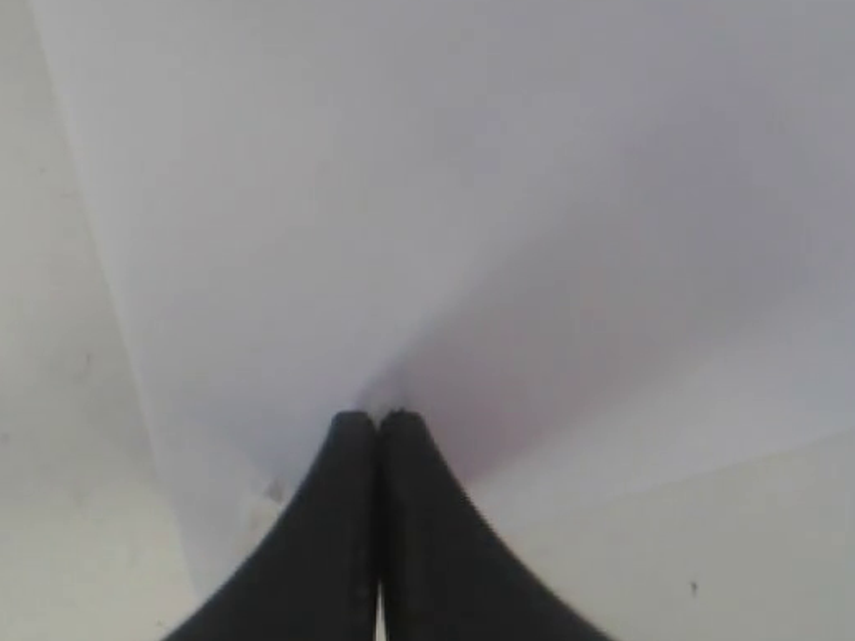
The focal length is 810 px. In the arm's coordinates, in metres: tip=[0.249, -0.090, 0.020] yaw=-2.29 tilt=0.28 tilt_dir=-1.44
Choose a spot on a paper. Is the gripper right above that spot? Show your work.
Paper: pixel (539, 168)
Going straight down, the gripper lands at: (367, 456)
Offset right in the image ≈ 0.026 m
Offset up in the image ≈ 0.044 m
Image right, in the arm's axes = (cos(yaw), sin(yaw)) = (cos(-2.29), sin(-2.29)) = (-0.659, -0.752)
Image up, in the arm's axes = (-sin(yaw), cos(yaw)) = (0.752, -0.659)
Move = offset right * image right + offset up * image up = 0.026 * (-0.659, -0.752) + 0.044 * (0.752, -0.659) = (0.016, -0.049) m
Target = tip + move = (0.249, -0.090) + (0.016, -0.049) = (0.265, -0.139) m
Length of the move = sqrt(0.016^2 + (-0.049)^2) = 0.052 m
Lined up (within 0.02 m)? 0.052 >= 0.02, so no
